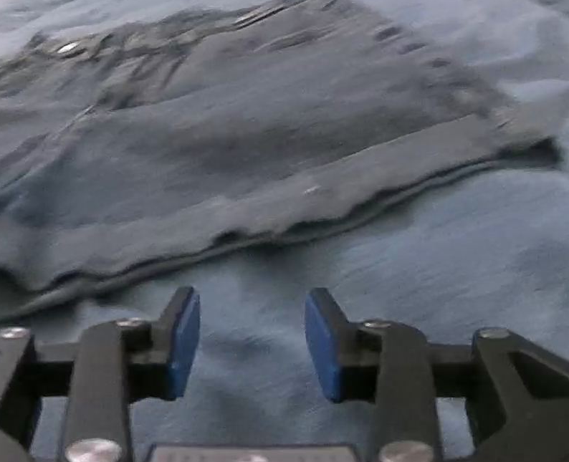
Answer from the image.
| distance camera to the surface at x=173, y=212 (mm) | 221 |
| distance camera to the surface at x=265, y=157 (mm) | 245 |
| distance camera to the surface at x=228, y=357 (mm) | 162 |
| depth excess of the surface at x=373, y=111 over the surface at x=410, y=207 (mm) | 45 |
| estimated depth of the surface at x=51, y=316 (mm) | 187 |
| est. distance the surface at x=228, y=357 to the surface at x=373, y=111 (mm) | 151 |
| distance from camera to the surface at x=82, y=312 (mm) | 187 |
